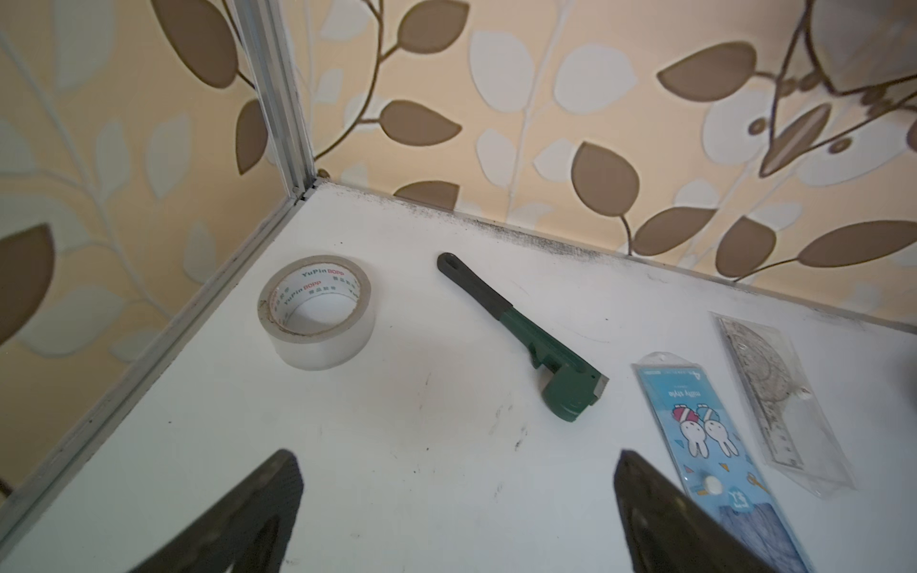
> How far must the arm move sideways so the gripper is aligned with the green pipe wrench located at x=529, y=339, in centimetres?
Right by 7.5 centimetres
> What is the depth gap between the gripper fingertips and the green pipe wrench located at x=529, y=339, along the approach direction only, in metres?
0.210 metres
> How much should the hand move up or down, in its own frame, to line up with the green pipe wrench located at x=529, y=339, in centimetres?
Down by 10.9 centimetres
